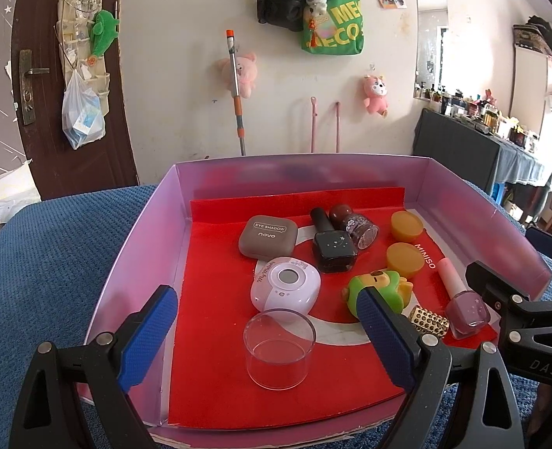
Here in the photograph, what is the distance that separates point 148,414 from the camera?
8.8 centimetres

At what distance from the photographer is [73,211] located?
0.274m

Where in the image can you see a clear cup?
[279,352]

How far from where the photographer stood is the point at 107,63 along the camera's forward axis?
756 millimetres

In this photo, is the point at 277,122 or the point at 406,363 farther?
the point at 277,122

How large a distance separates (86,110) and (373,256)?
3.116 ft

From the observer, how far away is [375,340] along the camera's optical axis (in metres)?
0.086

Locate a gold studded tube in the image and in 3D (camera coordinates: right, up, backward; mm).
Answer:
[427, 320], at (106, -66, -133)

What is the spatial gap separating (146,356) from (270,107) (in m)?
1.294

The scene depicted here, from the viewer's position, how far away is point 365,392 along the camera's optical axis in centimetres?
11.5

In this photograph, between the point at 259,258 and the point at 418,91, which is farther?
the point at 418,91

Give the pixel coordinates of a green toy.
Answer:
[379,285]

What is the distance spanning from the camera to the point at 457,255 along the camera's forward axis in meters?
0.211

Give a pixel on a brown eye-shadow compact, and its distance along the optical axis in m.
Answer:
[268,235], 0.210 m

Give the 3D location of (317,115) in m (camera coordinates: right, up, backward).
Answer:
(0.233, 0.601, -1.228)

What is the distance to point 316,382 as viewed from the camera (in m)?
0.123

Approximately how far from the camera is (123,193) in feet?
1.018

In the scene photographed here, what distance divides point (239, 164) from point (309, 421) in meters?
0.223

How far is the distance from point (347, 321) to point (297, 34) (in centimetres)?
130.3

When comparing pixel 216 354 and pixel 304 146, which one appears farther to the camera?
pixel 304 146

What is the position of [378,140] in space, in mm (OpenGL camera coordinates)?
(645, 521, -1349)

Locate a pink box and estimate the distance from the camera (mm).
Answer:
[143, 246], 146 mm

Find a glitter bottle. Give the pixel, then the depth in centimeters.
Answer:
(357, 227), 21.3 centimeters
